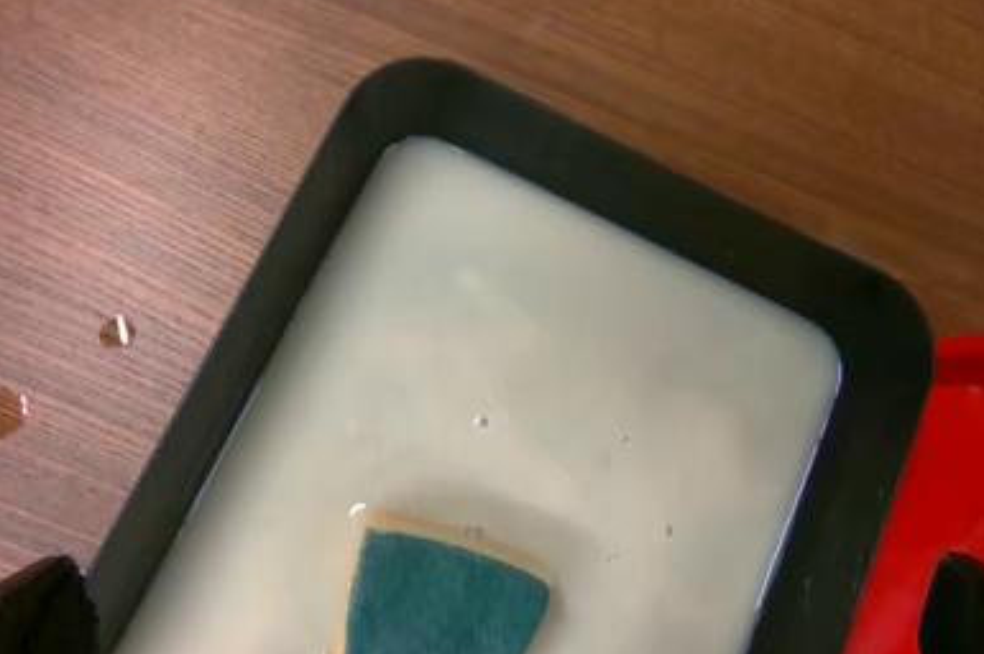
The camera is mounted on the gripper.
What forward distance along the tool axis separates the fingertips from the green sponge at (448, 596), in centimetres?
11.3 cm
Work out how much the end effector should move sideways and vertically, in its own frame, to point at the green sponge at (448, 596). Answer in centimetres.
Left 1.8 cm, down 11.4 cm
